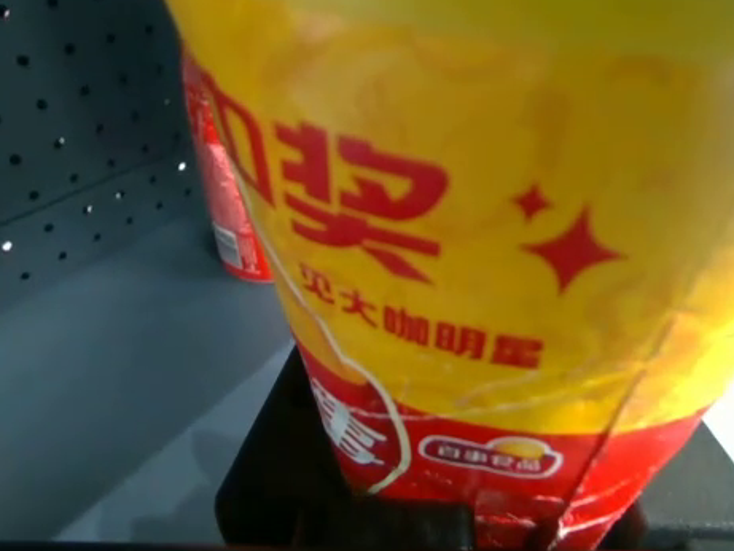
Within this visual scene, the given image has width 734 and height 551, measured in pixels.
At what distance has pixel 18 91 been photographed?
306 mm

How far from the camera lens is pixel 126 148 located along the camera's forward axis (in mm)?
370

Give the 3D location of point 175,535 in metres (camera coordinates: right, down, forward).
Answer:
(-0.092, 0.128, 0.269)

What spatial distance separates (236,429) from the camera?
31.3cm

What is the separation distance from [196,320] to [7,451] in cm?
12.0

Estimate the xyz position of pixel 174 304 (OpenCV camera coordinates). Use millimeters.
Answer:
(-127, 20, 374)

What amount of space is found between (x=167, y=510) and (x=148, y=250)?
7.76 inches

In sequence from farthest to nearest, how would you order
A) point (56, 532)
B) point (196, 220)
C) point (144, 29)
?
point (196, 220) > point (144, 29) > point (56, 532)

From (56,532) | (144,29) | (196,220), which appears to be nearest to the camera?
(56,532)

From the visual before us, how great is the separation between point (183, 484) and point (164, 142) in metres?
0.231

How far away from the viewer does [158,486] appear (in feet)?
0.941

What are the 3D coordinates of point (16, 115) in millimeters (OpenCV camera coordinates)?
(-187, -86, 310)

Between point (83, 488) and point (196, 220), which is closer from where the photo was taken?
point (83, 488)

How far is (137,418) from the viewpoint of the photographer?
313 millimetres

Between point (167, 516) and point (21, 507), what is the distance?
0.225 feet

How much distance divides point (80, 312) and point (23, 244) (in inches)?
2.06

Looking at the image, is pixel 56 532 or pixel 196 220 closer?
pixel 56 532

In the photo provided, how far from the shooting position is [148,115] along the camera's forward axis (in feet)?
1.215

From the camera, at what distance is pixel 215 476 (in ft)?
0.958

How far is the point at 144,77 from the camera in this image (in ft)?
1.161

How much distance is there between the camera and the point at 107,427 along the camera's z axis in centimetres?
30.8

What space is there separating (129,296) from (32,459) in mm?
117
